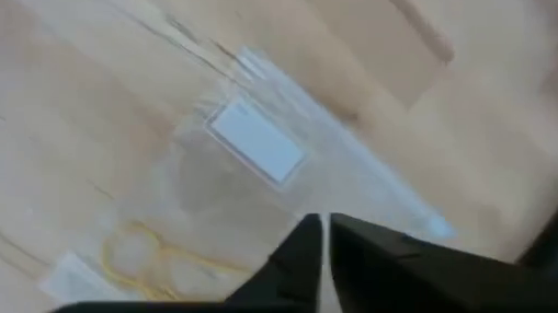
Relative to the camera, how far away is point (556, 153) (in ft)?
0.71

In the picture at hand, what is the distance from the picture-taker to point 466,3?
0.652 ft

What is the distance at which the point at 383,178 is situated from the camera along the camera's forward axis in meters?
0.20

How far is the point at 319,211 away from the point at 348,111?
2.25 inches

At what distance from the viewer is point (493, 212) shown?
21.4 centimetres

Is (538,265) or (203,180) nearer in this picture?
(203,180)

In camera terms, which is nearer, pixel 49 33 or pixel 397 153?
pixel 49 33

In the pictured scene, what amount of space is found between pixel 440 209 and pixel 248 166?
11.7cm

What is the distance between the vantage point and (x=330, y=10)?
186 mm

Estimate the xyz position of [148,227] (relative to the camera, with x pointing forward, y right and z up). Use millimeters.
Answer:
(181, -66, -36)

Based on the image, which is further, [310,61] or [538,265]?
[538,265]

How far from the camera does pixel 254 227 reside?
0.19 m

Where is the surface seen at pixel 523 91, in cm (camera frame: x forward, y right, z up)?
(21.0, 14.8, 3.9)

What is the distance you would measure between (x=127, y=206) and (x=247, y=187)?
6.0 cm

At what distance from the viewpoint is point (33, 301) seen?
0.17 meters

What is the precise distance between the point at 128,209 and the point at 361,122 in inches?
5.09

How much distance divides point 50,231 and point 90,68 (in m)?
0.08

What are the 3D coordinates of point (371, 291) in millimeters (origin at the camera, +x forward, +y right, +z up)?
(69, 18, -27)

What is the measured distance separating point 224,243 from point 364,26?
138 millimetres

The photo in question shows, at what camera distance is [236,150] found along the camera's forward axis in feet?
0.60

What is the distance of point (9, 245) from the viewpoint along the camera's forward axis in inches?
6.72
